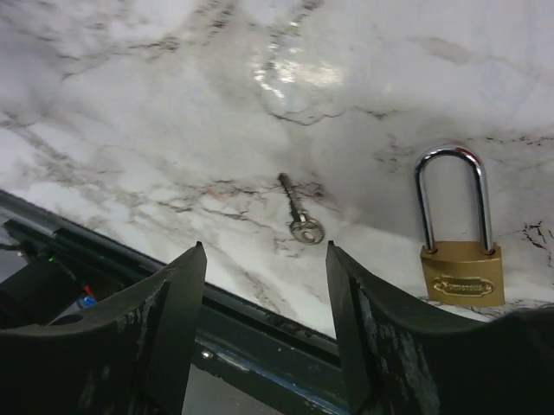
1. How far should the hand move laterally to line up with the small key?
Right by 0.8 inches
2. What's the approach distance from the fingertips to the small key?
1.1 inches
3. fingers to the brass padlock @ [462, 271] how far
3.2 inches
